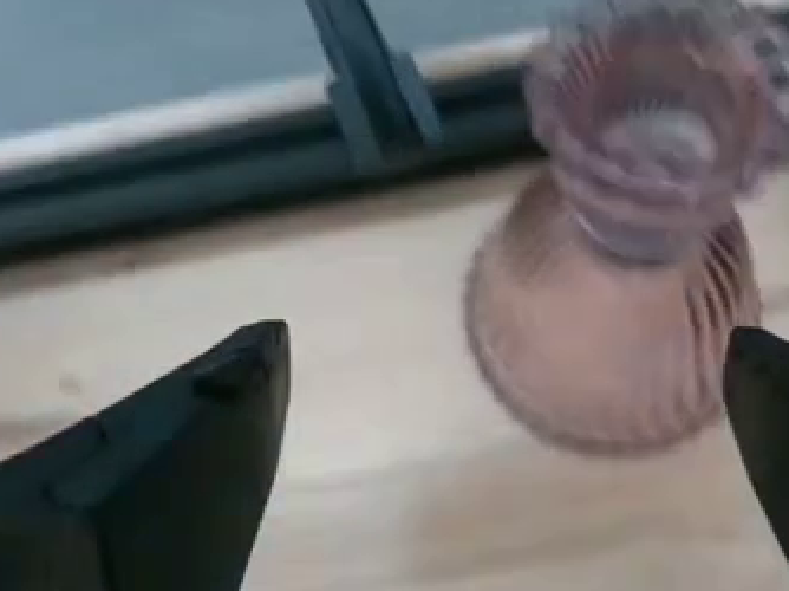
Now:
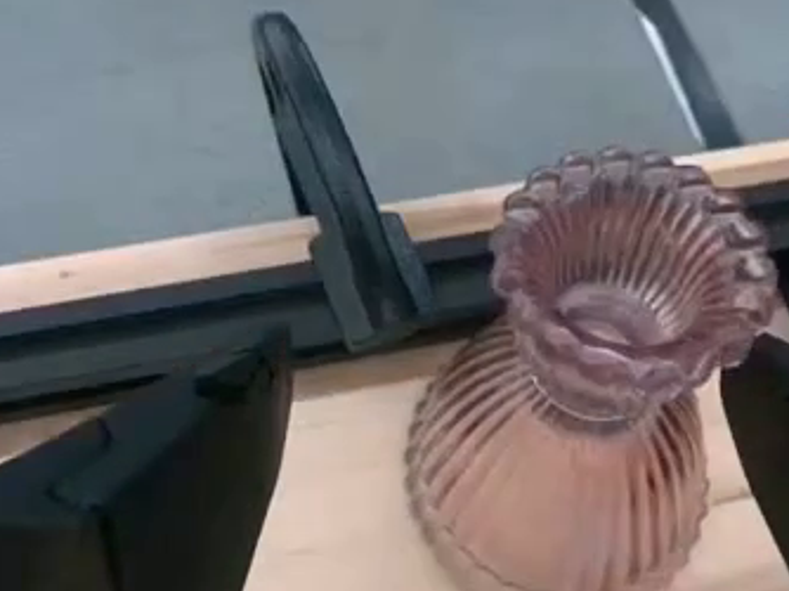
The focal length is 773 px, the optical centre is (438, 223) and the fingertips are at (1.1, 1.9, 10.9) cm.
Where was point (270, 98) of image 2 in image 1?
out of view
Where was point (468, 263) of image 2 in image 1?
[485, 100]
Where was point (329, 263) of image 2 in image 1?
[343, 104]
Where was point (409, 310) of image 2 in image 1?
[416, 140]
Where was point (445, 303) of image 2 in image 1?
[455, 134]
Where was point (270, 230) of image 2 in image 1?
[296, 80]
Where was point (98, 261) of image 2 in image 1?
[135, 118]
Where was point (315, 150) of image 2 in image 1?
out of view
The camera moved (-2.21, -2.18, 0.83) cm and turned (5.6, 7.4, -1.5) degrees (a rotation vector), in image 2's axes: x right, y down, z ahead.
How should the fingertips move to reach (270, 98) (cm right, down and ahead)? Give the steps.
Match in image 1: out of view, so can't triangulate
Estimated depth ≈ 21.1 cm
Right of the camera = (x - centre x) * depth / focal length = (270 - 438) * 21.1 / 773 = -4.6 cm
Down from the camera = (y - centre y) * depth / focal length = (98 - 223) * 21.1 / 773 = -3.4 cm
From the fingertips = (right, down, depth) - fingertips = (-4.6, -3.4, 21.1) - (1.1, 1.9, 10.9) = (-5.7, -5.3, 10.2) cm
Would closing now pinch that exact spot? no
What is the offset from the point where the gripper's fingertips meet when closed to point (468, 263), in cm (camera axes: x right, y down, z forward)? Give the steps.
Match in image 1: (485, 100)
Lens distortion: small
Corrected for the turn = (485, 100) rotated by (-5.6, -7.4, 1.5) degrees = (387, 177)
Shift in y = 177 - 263 = -86 px
Pixels from centre = 177 - 223 = -46 px
Depth = (focal length * move down - pixels from centre * move ahead) / shift = (773 * (-2.18) - (-46) * 0.83) / (-86) = (-1685.14 - (-38.18)) / (-86) = -1646.96 / (-86) = 19.2 cm
Right of the camera = (x - centre x) * depth / focal length = (468 - 438) * 19.2 / 773 = 0.7 cm
Down from the camera = (y - centre y) * depth / focal length = (263 - 223) * 19.2 / 773 = 1.0 cm
From the fingertips = (right, down, depth) - fingertips = (0.7, 1.0, 19.2) - (1.1, 1.9, 10.9) = (-0.4, -0.9, 8.3) cm
Would closing now pinch that exact spot? no
